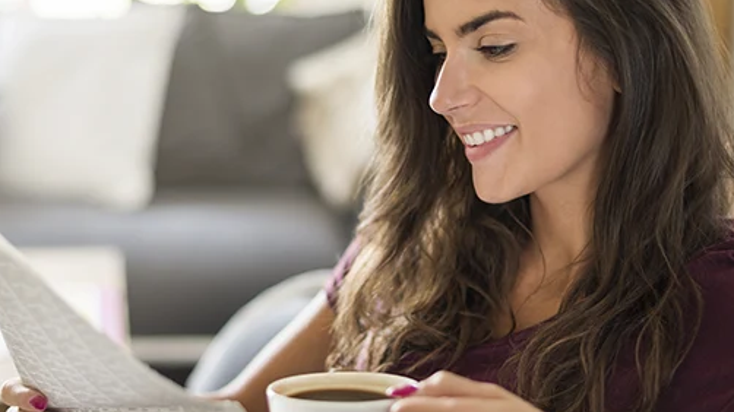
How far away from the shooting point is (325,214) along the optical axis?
3.35 meters

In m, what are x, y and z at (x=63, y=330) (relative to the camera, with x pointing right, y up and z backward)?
(-0.20, -0.08, -0.86)

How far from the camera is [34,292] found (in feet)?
2.78

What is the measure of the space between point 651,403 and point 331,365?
42 centimetres

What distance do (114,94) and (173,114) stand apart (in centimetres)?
17

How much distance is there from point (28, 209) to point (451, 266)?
6.60ft

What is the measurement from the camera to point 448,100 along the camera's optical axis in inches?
51.6

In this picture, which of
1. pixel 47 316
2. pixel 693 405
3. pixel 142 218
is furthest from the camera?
pixel 142 218

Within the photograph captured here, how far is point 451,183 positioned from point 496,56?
272 mm

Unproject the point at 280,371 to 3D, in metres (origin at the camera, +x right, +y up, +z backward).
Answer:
(-0.10, -0.19, -1.51)

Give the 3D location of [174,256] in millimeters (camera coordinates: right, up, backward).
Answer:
(-457, -120, -3129)

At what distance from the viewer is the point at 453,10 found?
1.31 m

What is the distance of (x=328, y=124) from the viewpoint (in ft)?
11.6

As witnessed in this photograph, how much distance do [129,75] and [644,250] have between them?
2405mm

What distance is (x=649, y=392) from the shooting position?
1.14 meters

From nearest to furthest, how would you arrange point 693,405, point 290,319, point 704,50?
point 693,405
point 704,50
point 290,319

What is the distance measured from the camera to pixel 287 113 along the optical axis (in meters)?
3.60

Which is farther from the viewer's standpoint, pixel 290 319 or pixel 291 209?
pixel 291 209

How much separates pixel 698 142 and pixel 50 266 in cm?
171

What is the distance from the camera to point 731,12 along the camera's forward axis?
4.19 metres

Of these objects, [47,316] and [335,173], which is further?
[335,173]

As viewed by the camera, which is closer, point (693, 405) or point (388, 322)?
point (693, 405)

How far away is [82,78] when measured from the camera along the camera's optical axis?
11.3 ft
